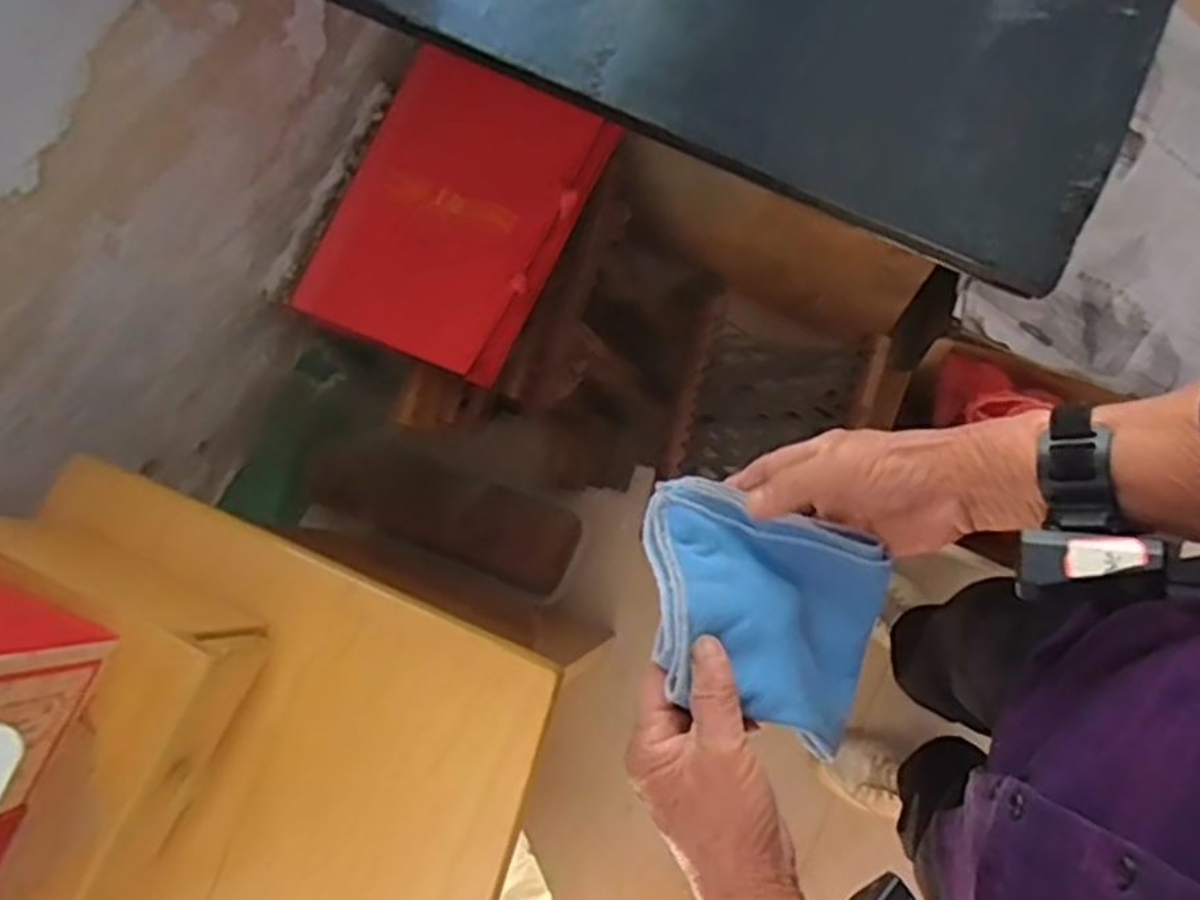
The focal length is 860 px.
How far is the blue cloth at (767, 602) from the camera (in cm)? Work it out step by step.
Opposite edges: (643, 516), (885, 602)
Real size: about 14.8 cm
Apparent size = sqrt((885 - 643)^2 + (602 - 516)^2) = 257 px
Depth = focal length * real size / apparent size = 860 * 14.8 / 257 = 49.5 cm
